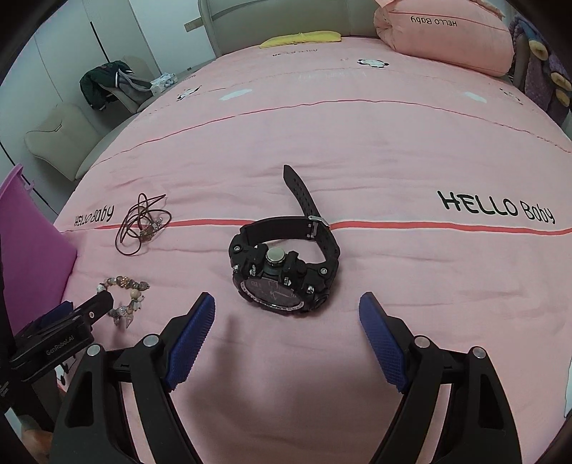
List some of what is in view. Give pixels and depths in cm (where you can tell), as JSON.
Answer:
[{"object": "bracelet", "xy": [123, 296]}, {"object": "pink rolled pillow", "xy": [443, 36]}, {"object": "black wristwatch", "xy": [286, 271], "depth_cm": 10.6}]

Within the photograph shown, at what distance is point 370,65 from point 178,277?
637 millimetres

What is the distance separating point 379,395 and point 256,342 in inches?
3.15

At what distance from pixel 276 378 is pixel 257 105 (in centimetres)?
39.3

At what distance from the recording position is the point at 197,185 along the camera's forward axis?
0.743ft

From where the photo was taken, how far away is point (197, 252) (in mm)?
173

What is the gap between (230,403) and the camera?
103 mm

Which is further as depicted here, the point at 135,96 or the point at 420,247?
the point at 135,96

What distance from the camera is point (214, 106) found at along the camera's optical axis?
1.264ft

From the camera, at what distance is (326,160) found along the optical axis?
0.205 metres

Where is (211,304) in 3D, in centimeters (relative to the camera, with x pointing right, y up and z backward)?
(-4.2, -3.4, -11.4)

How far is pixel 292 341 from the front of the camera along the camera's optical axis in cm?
12.2

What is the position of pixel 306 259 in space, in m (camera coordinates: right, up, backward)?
(0.013, -0.011, -0.151)

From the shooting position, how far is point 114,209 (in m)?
0.247

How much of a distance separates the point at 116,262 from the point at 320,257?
0.708 feet

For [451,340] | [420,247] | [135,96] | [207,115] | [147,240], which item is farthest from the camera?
[135,96]

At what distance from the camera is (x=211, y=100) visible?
0.418m

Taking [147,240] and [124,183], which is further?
[124,183]
